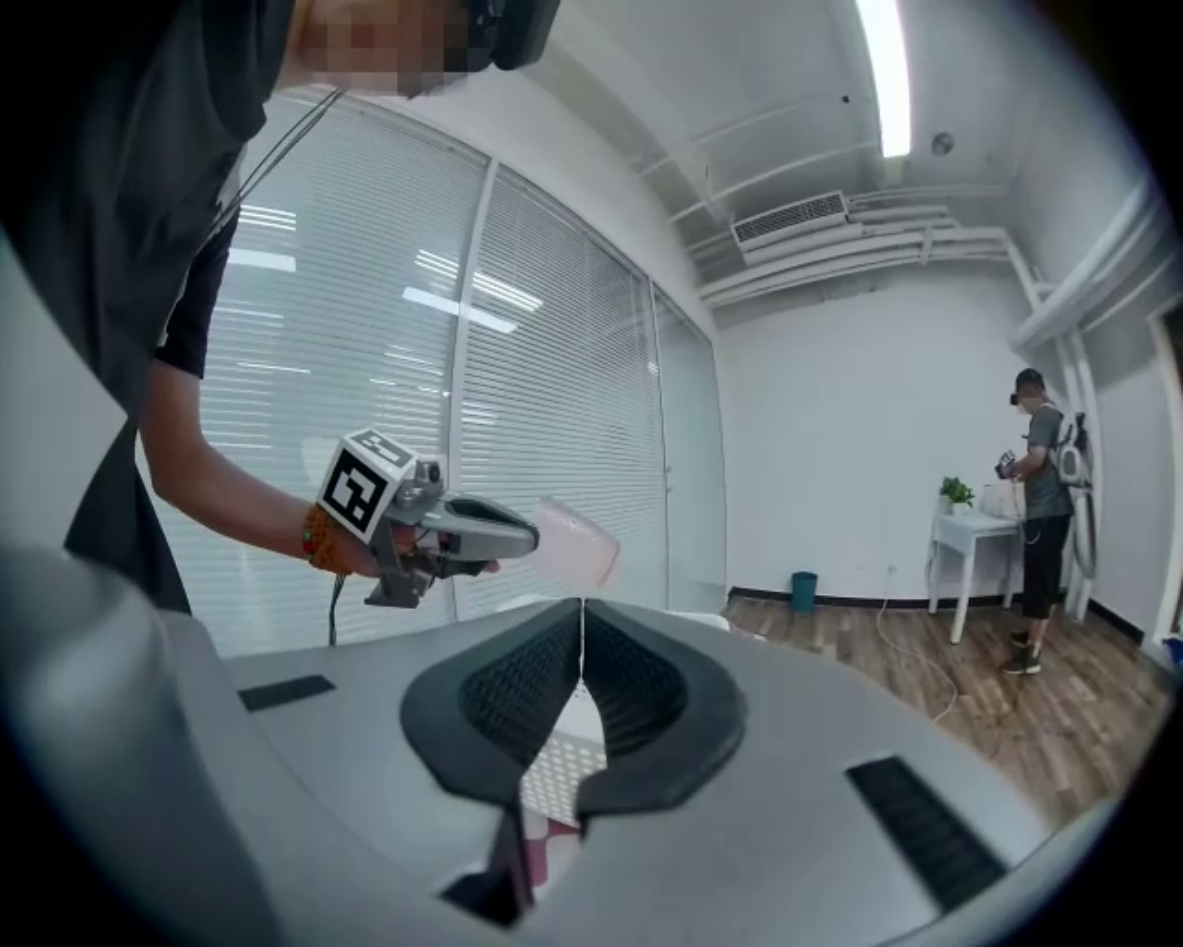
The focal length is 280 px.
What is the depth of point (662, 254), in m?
1.662
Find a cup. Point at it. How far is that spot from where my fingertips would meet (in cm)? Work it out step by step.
Where the fingertips would meet: at (572, 598), depth ≈ 10.7 cm
Cup: at (581, 544), depth ≈ 27.2 cm
Ahead = object depth − fingertip depth = 27.2 − 10.7 = 16.5 cm
Right of the fingertips ≈ -0.1 cm
Down from the fingertips ≈ 2.5 cm
Total distance = √(ahead² + right² + down²) = √(16.5² + (-0.1)² + 2.5²) = 16.7 cm
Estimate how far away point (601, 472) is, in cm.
107.8
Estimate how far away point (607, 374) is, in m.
1.144
